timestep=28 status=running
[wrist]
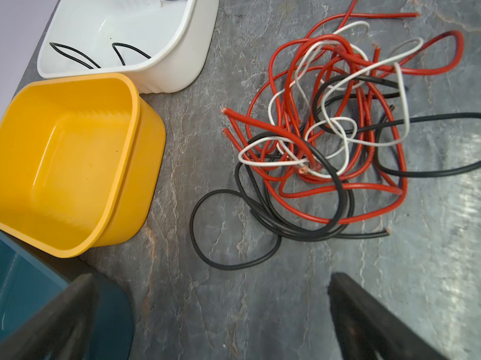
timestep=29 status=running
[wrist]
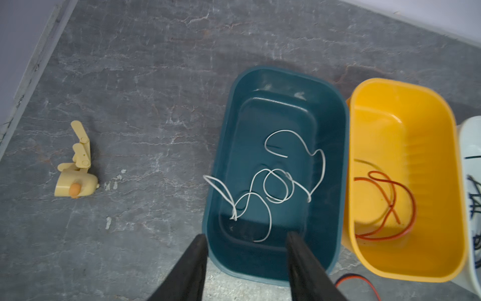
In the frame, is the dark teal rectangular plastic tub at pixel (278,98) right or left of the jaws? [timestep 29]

Right

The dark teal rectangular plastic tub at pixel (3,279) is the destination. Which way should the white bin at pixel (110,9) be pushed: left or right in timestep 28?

Left

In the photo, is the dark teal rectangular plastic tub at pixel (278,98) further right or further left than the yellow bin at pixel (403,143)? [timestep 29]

Left

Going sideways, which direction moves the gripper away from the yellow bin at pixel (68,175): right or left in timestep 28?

Right

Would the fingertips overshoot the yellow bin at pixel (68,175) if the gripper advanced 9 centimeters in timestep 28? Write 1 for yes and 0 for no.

0

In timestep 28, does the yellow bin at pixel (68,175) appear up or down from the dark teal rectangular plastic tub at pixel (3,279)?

Up

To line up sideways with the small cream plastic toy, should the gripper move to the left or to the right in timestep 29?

Left

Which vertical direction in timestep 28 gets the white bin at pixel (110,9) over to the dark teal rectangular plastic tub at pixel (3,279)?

Down

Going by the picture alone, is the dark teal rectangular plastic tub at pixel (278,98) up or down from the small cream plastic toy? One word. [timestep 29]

Up

